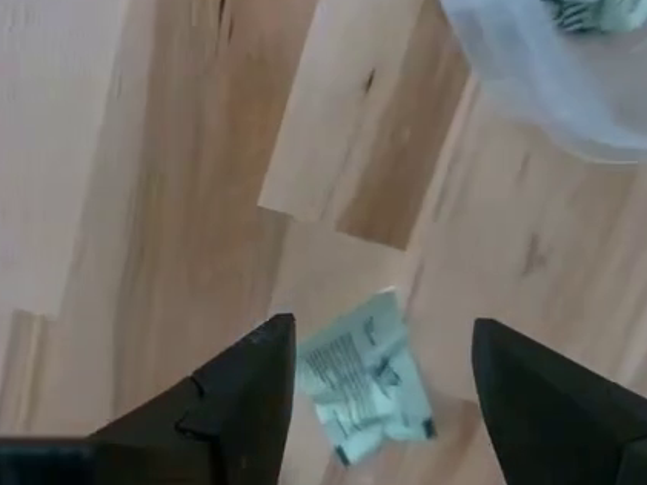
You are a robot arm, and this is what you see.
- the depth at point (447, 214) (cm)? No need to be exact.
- About 15 cm.
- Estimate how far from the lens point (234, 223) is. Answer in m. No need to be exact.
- About 0.14 m.
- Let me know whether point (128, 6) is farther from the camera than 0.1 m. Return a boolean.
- True
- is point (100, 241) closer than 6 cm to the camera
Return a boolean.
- False
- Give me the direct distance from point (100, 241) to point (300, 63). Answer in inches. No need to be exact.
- About 3 in.
